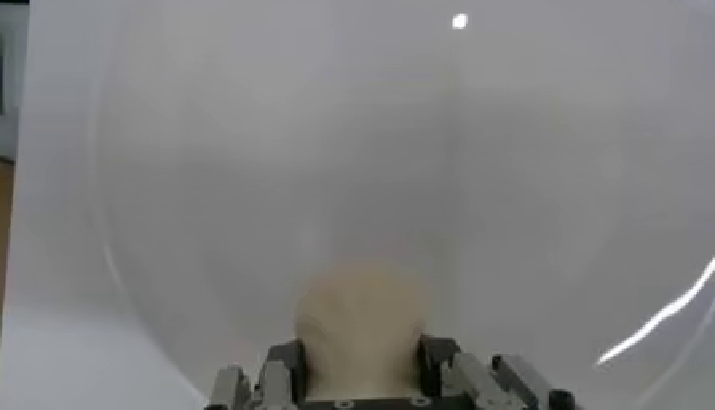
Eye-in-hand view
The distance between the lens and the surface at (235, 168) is 26 centimeters.
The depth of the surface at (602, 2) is 28 centimeters.
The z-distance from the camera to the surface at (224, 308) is 25 centimeters.
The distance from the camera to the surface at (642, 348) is 27 centimeters.
